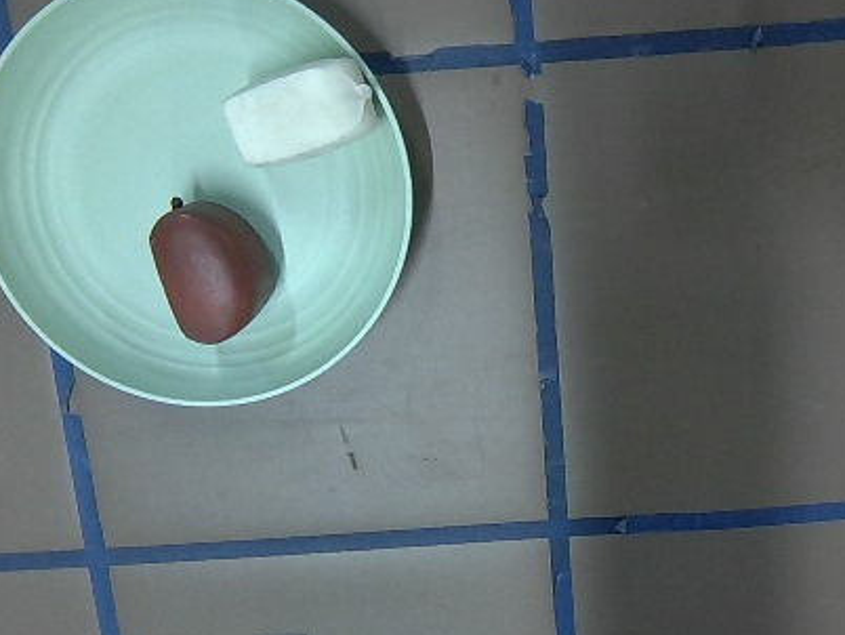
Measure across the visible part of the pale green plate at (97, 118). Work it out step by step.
Real size ≈ 19.8 cm
Edge pixels: (28, 24), (352, 348)
Apparent size = √((352 - 28)² + (348 - 24)²) = 458 px
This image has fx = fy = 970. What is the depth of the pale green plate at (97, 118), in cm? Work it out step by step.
Depth = focal length · real size / apparent size = 970 · 19.8 / 458 = 41.9 cm
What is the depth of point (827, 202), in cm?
46.6
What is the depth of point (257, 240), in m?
0.455
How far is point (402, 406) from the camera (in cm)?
49.0
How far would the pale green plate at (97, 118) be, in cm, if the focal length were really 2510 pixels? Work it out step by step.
Depth = focal length · real size / apparent size = 2510 · 19.8 / 458 = 108.5 cm
